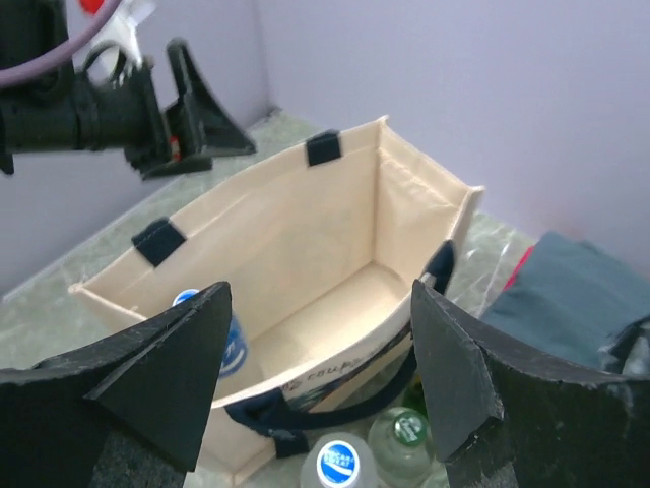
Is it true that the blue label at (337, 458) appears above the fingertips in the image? no
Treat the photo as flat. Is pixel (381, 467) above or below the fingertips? below
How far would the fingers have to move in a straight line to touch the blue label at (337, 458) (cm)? roughly 18.4 cm
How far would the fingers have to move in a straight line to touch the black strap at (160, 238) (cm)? roughly 24.3 cm
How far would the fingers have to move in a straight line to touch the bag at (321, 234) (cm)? roughly 34.9 cm
